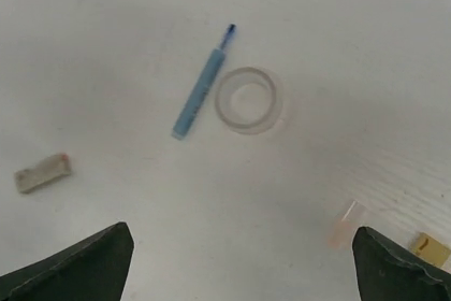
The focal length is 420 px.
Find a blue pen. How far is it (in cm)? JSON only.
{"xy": [198, 95], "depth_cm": 35.0}
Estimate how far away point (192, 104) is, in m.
0.351
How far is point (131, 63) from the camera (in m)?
0.380
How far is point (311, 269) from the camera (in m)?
0.316
